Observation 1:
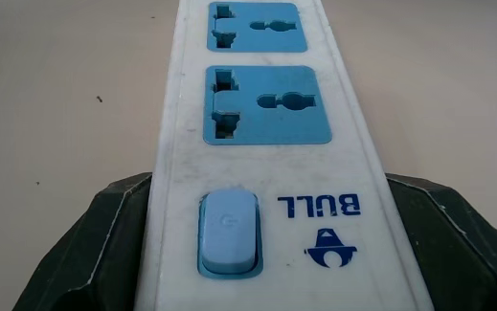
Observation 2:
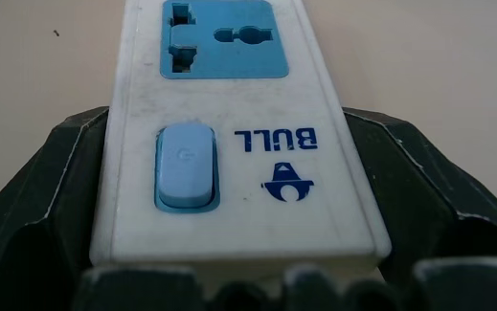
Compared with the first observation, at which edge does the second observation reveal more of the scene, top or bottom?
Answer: bottom
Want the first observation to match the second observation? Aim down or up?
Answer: down
